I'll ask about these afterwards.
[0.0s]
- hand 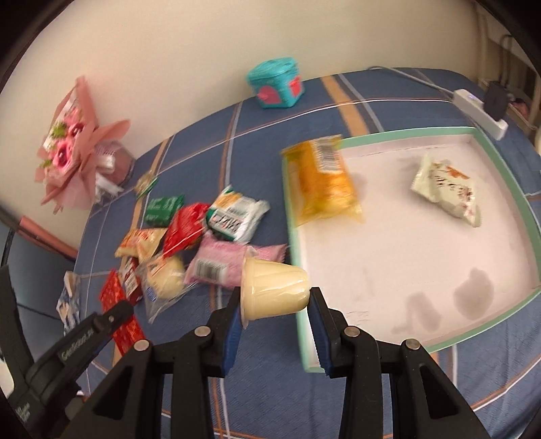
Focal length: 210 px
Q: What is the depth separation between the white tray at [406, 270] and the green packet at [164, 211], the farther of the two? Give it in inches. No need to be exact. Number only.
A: 5
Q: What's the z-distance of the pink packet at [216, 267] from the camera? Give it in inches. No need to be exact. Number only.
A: 8
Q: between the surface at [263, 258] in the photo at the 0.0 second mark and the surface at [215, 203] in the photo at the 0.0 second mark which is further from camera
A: surface at [215, 203] in the photo at the 0.0 second mark
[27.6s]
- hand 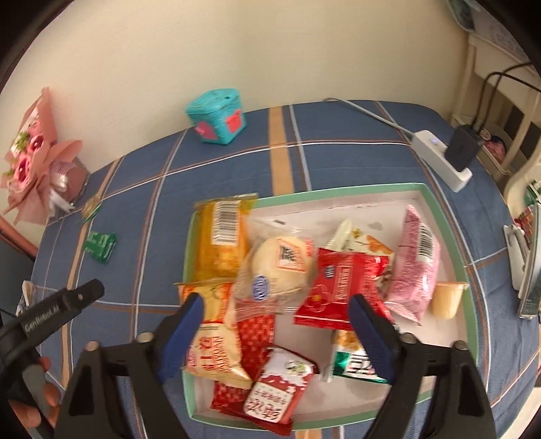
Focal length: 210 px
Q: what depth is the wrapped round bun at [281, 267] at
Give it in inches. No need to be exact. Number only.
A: 6
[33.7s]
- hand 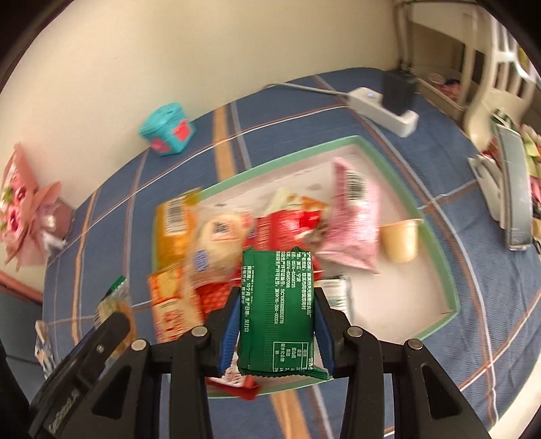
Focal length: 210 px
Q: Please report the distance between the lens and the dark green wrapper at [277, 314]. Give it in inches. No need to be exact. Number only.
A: 4
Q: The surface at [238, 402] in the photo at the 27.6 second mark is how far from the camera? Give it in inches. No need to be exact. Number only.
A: 6
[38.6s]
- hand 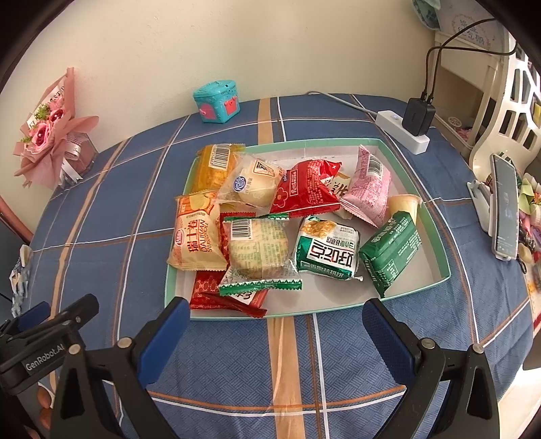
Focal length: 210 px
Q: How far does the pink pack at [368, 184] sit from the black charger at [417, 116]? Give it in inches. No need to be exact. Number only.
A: 8
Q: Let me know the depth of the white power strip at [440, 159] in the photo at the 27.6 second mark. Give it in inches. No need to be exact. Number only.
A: 9
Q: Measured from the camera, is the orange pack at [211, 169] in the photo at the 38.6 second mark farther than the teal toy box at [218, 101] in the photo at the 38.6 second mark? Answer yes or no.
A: No
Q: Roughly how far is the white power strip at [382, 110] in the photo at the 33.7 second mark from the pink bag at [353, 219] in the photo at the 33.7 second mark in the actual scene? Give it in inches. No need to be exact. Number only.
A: 8
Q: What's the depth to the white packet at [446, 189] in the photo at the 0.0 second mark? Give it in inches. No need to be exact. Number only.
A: 6
